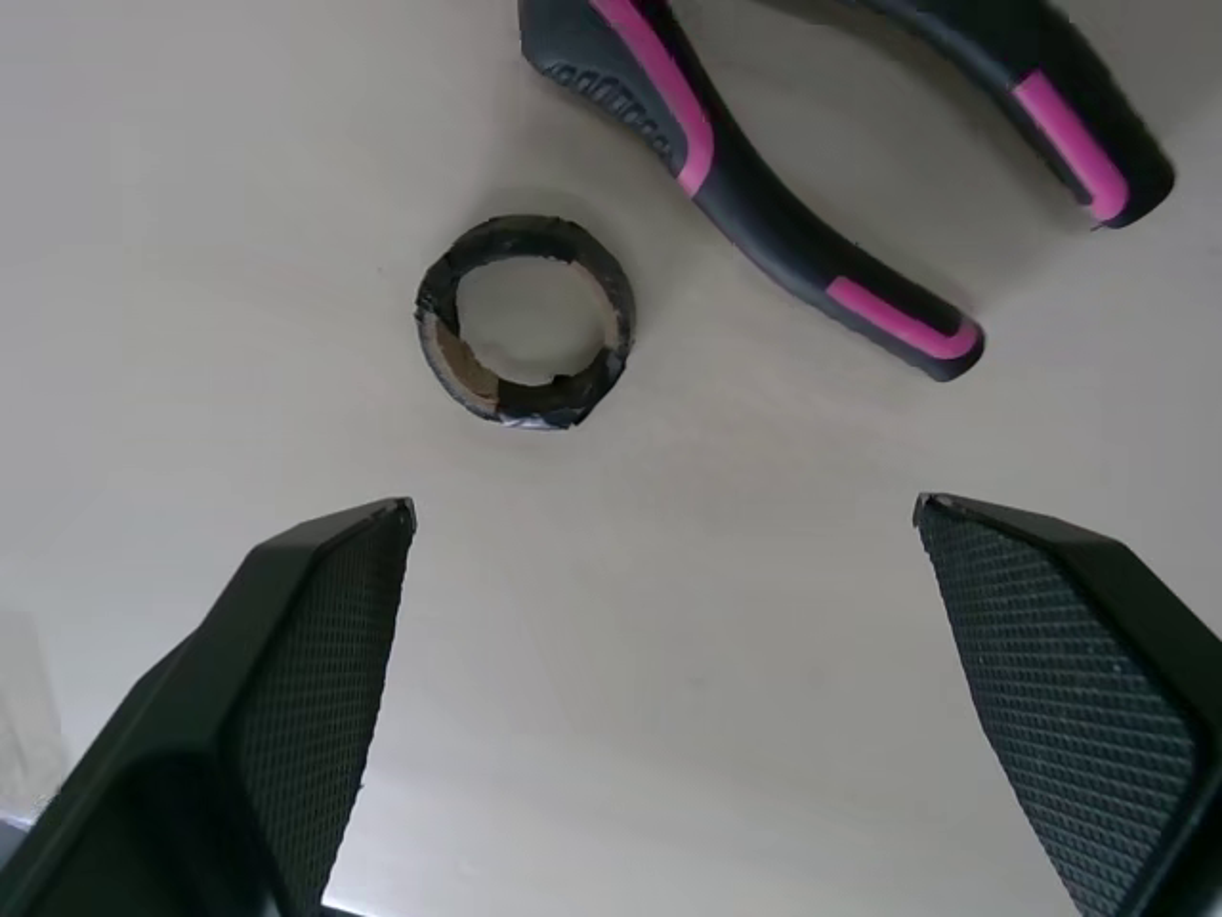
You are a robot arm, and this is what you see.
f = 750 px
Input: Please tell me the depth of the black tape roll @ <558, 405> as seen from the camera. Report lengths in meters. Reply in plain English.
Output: Along the camera's viewing axis, the black tape roll @ <558, 405> is 0.146m out.
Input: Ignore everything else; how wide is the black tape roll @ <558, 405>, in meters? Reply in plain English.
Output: The physical width of the black tape roll @ <558, 405> comes out to 0.039m.
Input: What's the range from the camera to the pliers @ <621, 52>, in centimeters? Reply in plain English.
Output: The z-distance from the camera to the pliers @ <621, 52> is 11.6cm.
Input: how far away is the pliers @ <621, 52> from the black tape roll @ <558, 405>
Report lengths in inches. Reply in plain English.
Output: As the crow flies, the black tape roll @ <558, 405> to the pliers @ <621, 52> is 2.4in.
